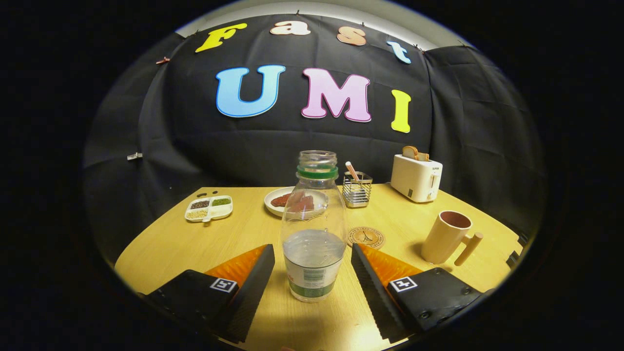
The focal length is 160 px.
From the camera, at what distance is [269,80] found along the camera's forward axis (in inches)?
20.95

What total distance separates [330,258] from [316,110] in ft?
2.176

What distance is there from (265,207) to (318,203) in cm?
39.1

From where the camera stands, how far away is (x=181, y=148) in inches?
20.96

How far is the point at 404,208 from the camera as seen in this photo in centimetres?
45.3

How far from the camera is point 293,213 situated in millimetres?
119

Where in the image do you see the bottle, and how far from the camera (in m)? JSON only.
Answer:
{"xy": [314, 229], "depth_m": 0.114}

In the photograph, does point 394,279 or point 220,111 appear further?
point 220,111

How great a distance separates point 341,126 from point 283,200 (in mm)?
449

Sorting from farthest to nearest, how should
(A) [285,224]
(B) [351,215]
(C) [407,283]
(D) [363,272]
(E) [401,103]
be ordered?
(E) [401,103]
(B) [351,215]
(A) [285,224]
(D) [363,272]
(C) [407,283]

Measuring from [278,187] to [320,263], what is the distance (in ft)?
1.867

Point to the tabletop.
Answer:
(165,248)

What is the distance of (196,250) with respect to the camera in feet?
0.743

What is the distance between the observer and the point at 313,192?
0.116 meters

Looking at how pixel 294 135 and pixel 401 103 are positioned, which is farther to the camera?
pixel 401 103

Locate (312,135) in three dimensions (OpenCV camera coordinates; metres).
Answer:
(-0.012, -0.227, 0.659)

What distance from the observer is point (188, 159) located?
1.854 feet

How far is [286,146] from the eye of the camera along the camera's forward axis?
0.647 meters

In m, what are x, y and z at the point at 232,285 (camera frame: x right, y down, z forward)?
(-0.048, 0.069, 0.063)
